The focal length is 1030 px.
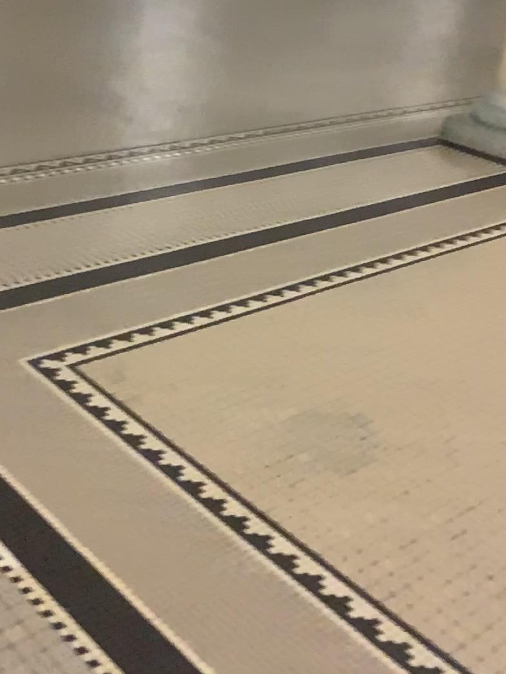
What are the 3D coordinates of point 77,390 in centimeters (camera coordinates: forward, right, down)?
(281, -48, 15)

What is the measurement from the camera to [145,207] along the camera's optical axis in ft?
13.6

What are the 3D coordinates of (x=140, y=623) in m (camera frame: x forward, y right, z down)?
(2.06, -0.22, 0.56)

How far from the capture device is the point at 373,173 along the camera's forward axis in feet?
15.8

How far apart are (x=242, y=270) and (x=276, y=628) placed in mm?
1768

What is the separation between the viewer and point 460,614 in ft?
7.14

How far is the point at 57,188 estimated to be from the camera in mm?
4269

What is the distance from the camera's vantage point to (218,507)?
243 cm

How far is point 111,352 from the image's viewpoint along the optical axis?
3023 millimetres

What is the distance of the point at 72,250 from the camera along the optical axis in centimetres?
368

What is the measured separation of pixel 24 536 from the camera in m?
2.26

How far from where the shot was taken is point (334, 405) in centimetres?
289

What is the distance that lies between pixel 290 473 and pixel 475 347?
0.98m

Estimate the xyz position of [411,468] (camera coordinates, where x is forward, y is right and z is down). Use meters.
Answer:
(2.65, 0.40, 0.33)
